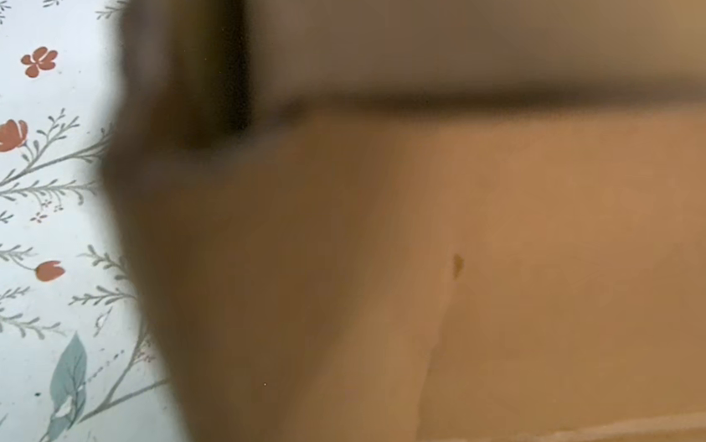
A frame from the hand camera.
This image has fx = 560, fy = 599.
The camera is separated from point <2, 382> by 16.7 centimeters.
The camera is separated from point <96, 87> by 22.7 centimeters.
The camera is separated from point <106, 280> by 18.5 centimeters.
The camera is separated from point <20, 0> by 25.3 centimeters.
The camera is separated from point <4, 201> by 19.8 centimeters.
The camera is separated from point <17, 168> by 20.6 centimeters.
